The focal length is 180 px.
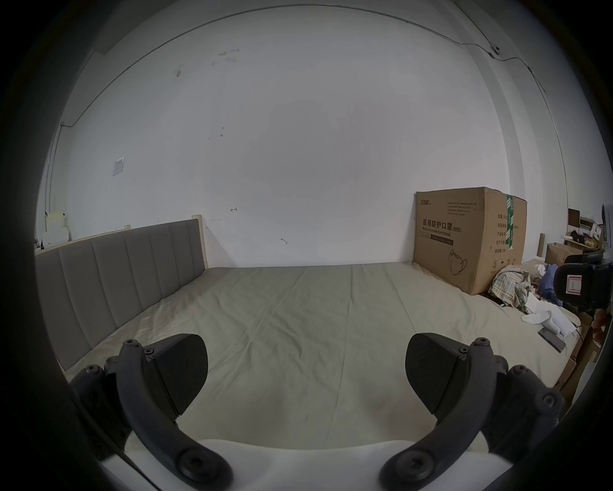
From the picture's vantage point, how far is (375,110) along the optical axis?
3.110 ft

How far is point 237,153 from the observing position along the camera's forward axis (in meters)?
1.045

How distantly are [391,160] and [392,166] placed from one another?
35 millimetres

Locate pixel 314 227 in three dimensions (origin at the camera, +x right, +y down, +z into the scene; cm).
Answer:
(5.0, -11.9, 114.1)

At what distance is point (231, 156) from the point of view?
1049mm

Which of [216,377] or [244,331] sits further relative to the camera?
[244,331]

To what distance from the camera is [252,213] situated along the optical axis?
3.696 ft

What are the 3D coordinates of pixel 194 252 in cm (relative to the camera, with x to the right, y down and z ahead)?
(-71.3, 4.1, 100.9)

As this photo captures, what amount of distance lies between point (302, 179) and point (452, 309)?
1.043 metres

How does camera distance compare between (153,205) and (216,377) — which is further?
(153,205)

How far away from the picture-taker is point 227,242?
3.820 ft

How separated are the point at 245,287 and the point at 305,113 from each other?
1.119 m

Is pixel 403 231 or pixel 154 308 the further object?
pixel 403 231

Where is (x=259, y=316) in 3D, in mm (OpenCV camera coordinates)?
(-167, 249, 591)

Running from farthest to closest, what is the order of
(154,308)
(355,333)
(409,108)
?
(409,108) → (154,308) → (355,333)

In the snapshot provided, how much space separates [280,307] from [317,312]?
5.83 inches

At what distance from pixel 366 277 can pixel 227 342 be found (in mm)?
723

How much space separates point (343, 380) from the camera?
32.2cm

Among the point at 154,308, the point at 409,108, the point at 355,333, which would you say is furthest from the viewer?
the point at 409,108

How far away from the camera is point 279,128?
1.008 metres

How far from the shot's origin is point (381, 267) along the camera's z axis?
1065 mm

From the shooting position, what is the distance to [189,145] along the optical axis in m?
1.024

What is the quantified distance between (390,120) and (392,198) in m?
0.559
